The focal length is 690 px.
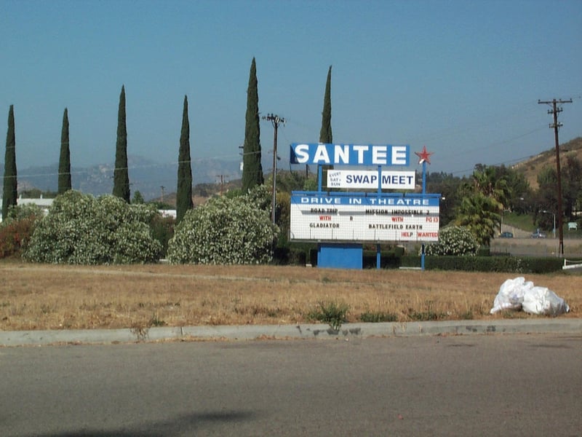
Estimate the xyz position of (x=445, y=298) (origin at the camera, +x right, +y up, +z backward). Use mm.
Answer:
(3221, -1675, -14305)

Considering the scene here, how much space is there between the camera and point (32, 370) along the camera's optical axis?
8.26 meters

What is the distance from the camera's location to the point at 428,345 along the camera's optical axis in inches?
398

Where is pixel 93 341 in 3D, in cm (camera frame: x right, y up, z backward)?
(-285, -177, -991)

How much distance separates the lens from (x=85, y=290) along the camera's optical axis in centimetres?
1570

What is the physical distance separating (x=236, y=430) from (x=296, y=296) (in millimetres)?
8050

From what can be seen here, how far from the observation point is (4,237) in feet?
123

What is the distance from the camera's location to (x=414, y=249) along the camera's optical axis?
58000mm

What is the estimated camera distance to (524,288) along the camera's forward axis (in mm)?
12492

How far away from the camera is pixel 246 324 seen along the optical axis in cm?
1084

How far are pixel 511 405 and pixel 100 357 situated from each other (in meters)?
5.15

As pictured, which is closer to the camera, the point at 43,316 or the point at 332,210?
the point at 43,316

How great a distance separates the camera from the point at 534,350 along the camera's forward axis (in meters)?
9.84

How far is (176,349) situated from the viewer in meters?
9.48

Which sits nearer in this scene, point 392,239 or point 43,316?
point 43,316

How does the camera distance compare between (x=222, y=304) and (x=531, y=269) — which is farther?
(x=531, y=269)

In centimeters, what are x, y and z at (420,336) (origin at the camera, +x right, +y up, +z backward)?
(203, -186, -1080)

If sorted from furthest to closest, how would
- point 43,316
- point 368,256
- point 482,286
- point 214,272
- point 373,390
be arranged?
point 368,256, point 214,272, point 482,286, point 43,316, point 373,390

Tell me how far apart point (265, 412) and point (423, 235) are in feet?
95.1

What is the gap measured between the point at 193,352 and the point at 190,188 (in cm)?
4989

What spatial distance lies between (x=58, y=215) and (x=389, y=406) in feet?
105

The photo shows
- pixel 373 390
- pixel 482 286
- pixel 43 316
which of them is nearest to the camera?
pixel 373 390

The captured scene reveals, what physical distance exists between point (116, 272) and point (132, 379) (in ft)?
60.6
